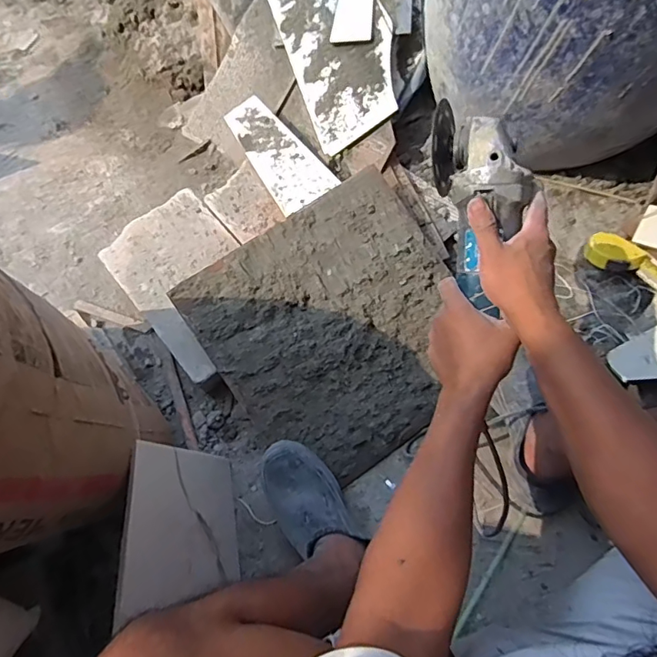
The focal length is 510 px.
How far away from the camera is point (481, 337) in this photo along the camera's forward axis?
0.492 meters

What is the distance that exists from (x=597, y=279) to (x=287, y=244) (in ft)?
1.751

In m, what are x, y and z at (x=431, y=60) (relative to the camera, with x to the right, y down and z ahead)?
(0.179, -0.463, 0.879)

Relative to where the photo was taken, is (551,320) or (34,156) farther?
(34,156)

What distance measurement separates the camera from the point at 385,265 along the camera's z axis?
82.8 centimetres

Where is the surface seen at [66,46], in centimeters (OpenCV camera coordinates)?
(-63.5, -68.4, 123.5)

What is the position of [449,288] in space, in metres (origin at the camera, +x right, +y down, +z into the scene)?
(0.127, -0.042, 0.532)

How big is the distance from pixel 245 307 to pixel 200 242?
0.167 m

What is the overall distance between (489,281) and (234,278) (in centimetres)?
42.7

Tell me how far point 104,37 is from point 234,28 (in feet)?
1.331

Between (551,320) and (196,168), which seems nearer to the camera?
(551,320)

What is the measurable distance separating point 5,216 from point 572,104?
101.7cm

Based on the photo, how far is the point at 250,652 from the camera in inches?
13.88

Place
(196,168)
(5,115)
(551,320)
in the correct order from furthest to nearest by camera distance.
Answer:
(5,115), (196,168), (551,320)

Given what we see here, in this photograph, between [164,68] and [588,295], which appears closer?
[588,295]

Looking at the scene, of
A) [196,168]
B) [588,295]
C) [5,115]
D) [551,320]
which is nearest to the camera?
[551,320]

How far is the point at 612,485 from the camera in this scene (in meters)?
0.401

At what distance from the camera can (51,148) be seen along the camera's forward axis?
43.26 inches

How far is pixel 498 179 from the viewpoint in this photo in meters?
0.480

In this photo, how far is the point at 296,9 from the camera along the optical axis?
92.6 cm

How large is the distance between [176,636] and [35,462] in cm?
21.1

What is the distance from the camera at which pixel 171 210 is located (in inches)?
35.09

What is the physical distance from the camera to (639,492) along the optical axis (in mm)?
389
